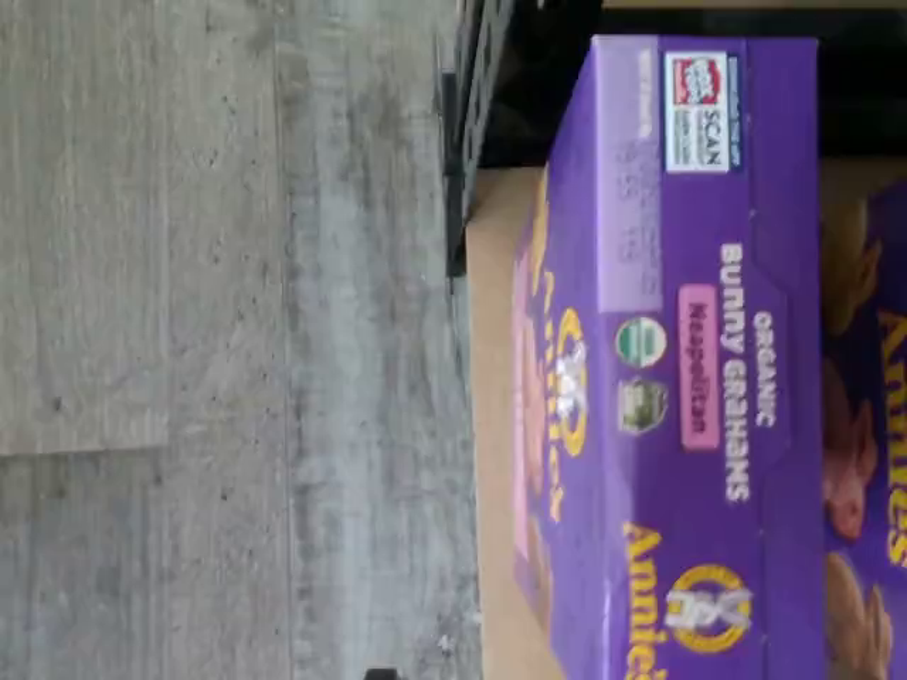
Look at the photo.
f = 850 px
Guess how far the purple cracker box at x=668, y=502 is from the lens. 16.2 centimetres
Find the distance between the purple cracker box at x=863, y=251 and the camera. 24.6 centimetres
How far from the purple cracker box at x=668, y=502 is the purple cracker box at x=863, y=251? 12.6 centimetres
